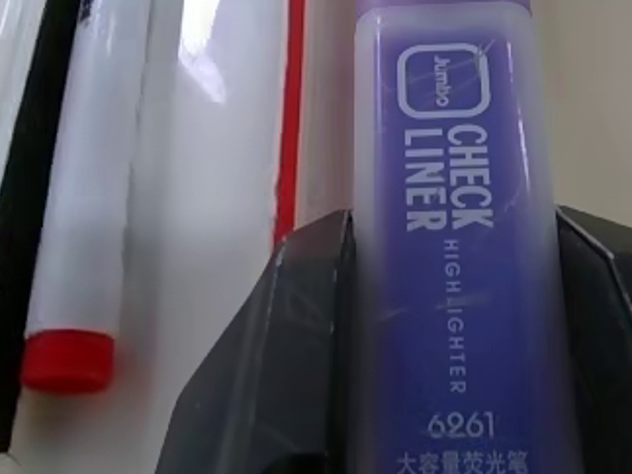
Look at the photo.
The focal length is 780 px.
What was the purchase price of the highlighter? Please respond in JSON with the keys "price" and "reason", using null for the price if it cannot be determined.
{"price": null, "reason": "The purchase price cannot be determined from the photo."}

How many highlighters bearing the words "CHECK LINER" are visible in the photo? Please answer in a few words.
One highlighter

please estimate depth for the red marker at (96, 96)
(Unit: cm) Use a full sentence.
The camera's distance to the red marker at (96, 96) comes out to 14.6 centimetres.

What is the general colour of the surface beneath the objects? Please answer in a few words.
A pale, off-white surface

